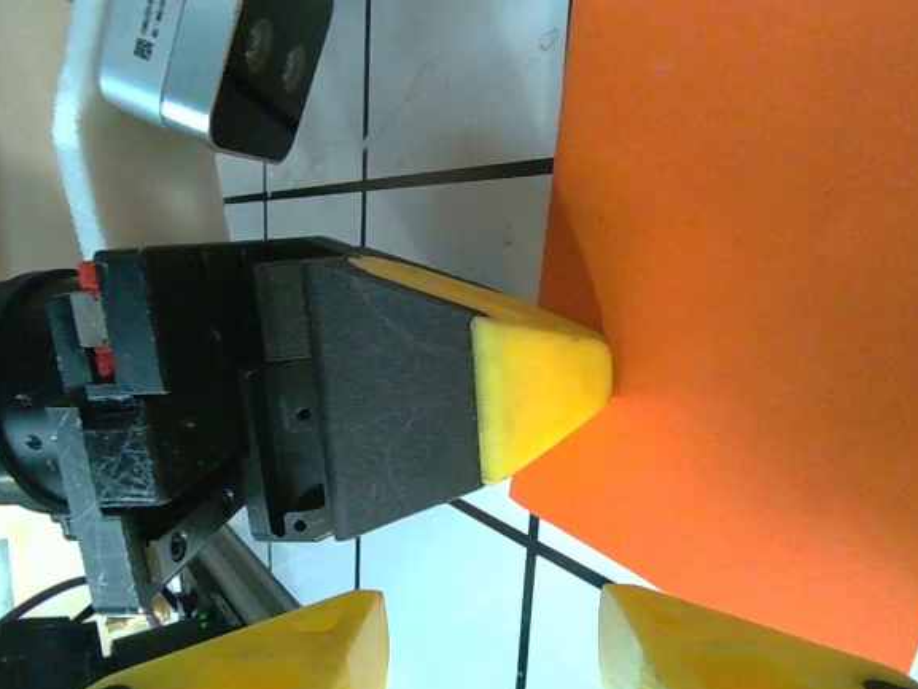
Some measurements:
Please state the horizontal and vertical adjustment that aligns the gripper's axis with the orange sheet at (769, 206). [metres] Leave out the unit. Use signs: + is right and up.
(0.051, 0.051)

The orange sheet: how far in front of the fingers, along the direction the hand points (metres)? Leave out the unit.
0.050

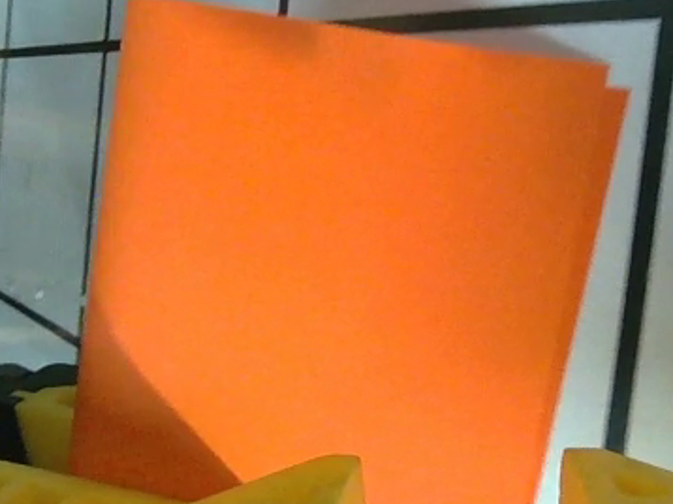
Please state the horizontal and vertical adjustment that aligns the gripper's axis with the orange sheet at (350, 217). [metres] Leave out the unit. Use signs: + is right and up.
(-0.018, 0.016)

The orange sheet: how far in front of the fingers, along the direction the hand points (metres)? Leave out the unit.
0.045

